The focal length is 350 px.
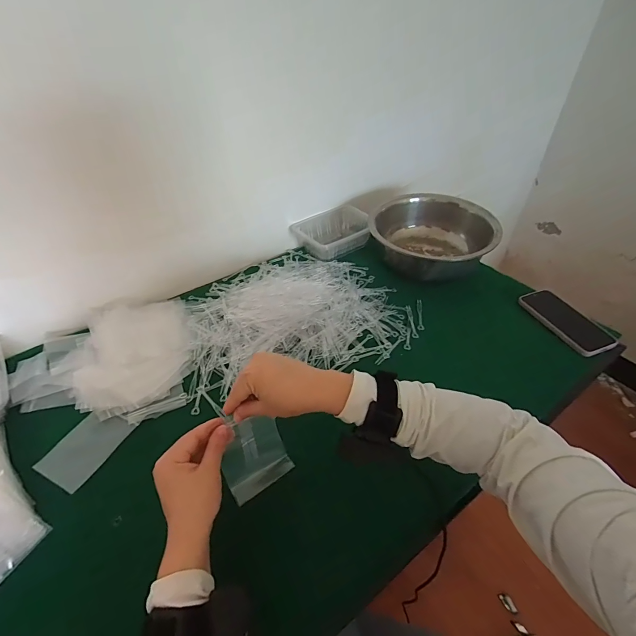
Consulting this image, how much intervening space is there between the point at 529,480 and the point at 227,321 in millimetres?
497

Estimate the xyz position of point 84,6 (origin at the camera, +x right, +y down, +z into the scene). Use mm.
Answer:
(-466, -620, 704)

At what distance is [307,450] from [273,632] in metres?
0.204

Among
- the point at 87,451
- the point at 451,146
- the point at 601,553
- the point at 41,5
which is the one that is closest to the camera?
the point at 601,553

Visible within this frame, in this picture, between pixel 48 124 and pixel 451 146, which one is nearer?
pixel 48 124

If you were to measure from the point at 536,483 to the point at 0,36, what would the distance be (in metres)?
1.093

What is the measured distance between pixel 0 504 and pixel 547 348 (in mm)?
780

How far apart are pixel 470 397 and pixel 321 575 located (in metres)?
0.296

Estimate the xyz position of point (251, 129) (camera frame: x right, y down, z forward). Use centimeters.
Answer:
(-16.0, -45.1, 84.4)

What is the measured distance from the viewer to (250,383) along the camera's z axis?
366mm

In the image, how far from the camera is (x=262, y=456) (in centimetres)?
45.7

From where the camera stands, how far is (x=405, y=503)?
0.451 meters

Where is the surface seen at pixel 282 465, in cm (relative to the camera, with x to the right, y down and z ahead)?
(-4.7, 19.4, 46.5)

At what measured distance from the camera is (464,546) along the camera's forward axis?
3.179ft

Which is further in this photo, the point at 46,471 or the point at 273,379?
the point at 46,471

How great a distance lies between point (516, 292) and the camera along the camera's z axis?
69.3cm

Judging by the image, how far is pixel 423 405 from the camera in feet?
1.189

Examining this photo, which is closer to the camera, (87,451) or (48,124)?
(87,451)

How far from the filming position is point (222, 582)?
431mm

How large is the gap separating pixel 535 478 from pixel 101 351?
615 millimetres

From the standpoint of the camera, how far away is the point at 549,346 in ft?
1.950

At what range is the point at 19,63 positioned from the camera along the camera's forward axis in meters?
0.691

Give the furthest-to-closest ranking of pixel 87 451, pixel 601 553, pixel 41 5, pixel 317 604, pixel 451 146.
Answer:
pixel 451 146
pixel 41 5
pixel 87 451
pixel 317 604
pixel 601 553
